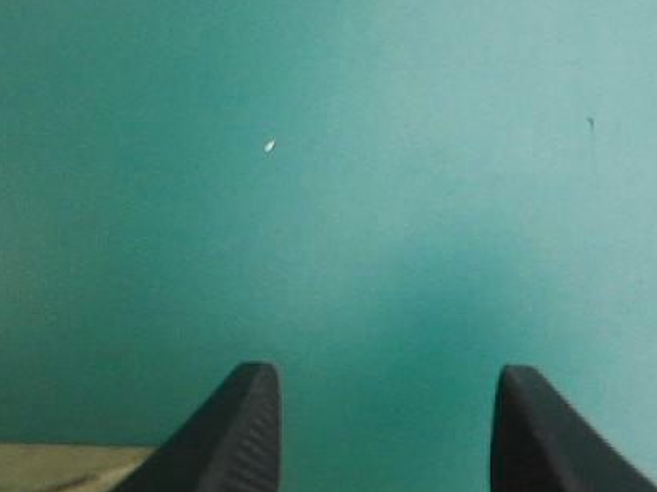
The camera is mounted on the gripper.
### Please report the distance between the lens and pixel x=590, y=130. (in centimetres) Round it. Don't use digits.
twenty-four centimetres

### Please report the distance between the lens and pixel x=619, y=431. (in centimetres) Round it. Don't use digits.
twenty-four centimetres

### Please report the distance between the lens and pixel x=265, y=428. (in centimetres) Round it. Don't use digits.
eleven centimetres

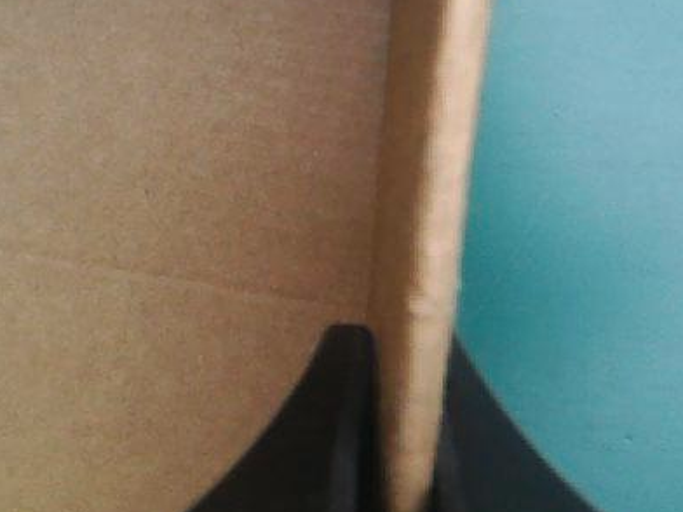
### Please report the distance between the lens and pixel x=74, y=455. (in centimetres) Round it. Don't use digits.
nineteen centimetres

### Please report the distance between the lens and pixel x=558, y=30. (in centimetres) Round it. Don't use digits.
seventeen centimetres

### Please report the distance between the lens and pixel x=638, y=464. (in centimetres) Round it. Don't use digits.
nineteen centimetres

